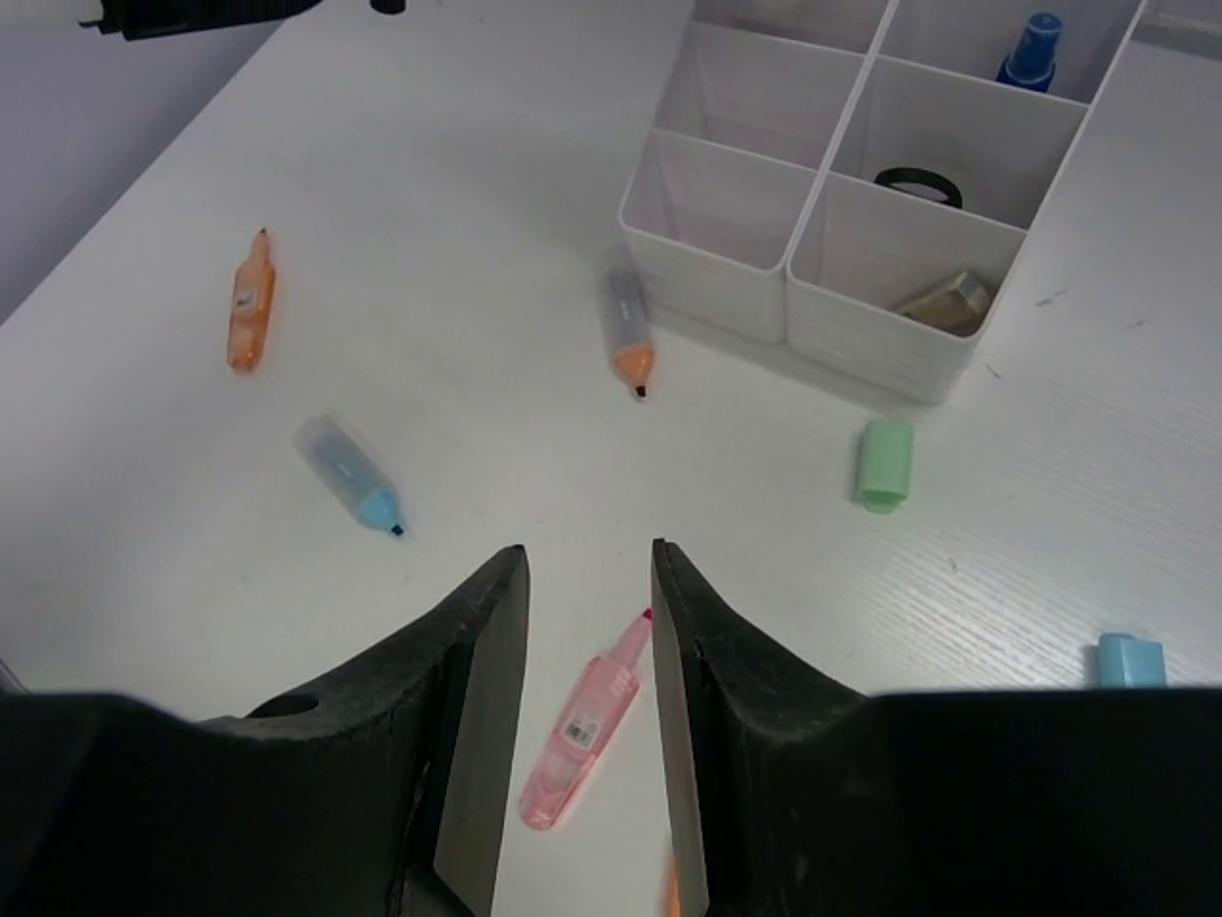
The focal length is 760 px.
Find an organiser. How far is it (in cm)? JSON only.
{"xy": [760, 228], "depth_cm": 41.0}
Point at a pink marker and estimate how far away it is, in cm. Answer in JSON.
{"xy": [608, 686], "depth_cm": 36.8}
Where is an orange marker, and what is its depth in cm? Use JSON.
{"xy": [256, 276], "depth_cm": 52.1}
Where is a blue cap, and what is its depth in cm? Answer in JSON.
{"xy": [1028, 67], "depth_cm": 32.2}
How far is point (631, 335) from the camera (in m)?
0.43
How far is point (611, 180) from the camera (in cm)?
49.7
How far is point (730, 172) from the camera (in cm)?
38.6
